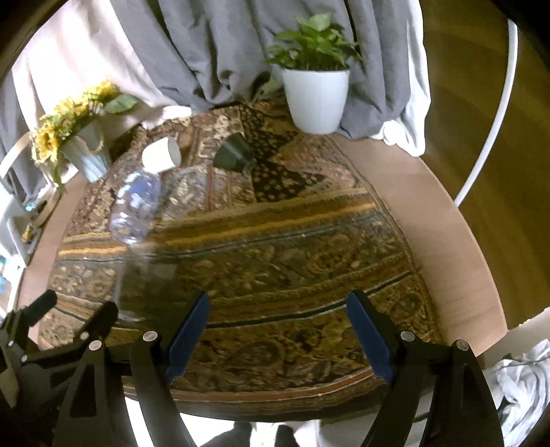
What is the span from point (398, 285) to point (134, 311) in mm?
327

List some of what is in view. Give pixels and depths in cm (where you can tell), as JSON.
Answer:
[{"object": "round wooden table", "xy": [429, 220], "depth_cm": 26.8}, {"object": "wood floor", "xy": [481, 51]}, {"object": "clear glass cup", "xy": [144, 275]}]

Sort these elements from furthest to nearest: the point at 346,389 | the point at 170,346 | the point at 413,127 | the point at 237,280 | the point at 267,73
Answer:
1. the point at 267,73
2. the point at 413,127
3. the point at 237,280
4. the point at 346,389
5. the point at 170,346

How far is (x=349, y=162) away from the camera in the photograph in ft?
1.16

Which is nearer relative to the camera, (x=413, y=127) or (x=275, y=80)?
(x=413, y=127)

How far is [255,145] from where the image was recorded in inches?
16.00

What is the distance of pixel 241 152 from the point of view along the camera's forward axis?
0.32 meters

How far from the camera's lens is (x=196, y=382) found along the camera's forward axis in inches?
6.57

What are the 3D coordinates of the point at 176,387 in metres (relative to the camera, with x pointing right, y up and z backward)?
(-0.106, -0.160, -0.162)

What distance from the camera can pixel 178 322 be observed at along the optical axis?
3.12 inches

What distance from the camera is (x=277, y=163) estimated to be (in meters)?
0.36

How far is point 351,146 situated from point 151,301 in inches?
17.27

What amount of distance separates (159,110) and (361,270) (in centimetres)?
66.2

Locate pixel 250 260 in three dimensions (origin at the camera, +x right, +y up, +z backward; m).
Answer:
(-0.033, -0.030, -0.250)

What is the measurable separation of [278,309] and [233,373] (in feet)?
0.27

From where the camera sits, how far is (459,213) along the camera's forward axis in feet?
0.89

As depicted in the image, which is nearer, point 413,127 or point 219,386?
point 219,386

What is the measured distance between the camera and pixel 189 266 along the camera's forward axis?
0.25m
